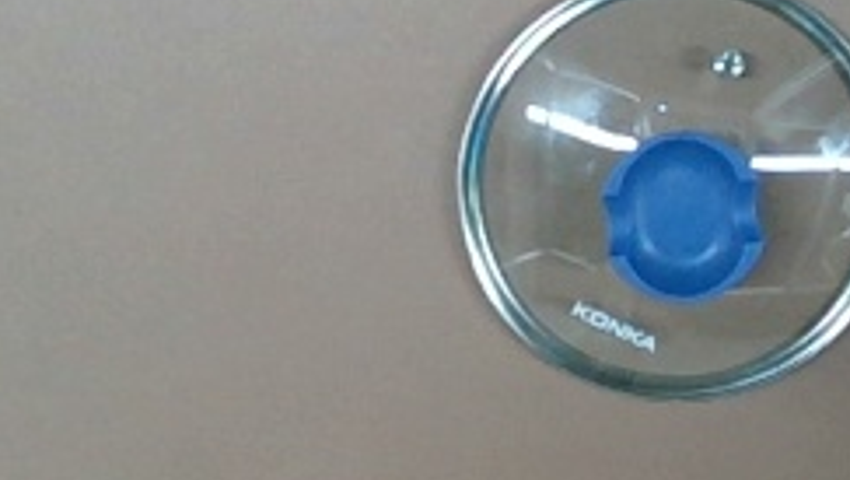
> Could you tell me whether the blue knob seen at (683, 190) would fit into a gap 0.07 metres wide? Reply YES or NO.
YES
